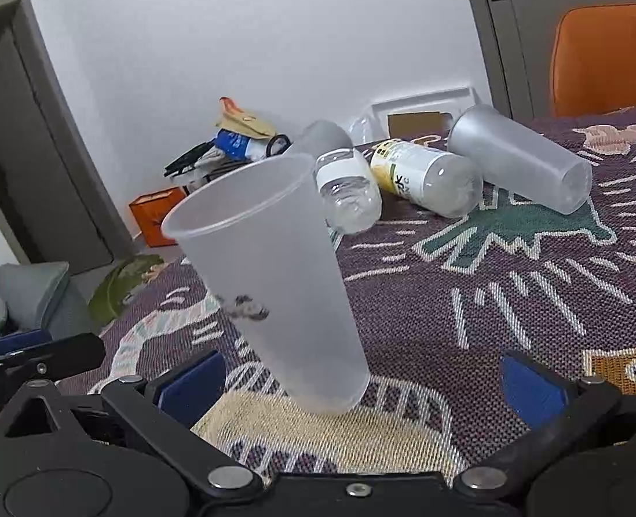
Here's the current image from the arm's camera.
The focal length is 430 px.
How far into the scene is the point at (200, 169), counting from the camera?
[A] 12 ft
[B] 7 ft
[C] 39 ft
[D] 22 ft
B
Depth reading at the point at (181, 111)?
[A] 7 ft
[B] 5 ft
A
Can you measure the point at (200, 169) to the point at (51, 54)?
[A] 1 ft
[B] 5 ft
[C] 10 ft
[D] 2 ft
B
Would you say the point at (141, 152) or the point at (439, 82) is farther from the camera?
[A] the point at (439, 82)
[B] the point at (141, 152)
B
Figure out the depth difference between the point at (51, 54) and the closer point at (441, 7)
2 ft
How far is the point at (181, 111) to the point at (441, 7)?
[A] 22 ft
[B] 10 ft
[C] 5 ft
C
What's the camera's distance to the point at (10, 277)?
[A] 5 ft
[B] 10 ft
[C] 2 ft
A
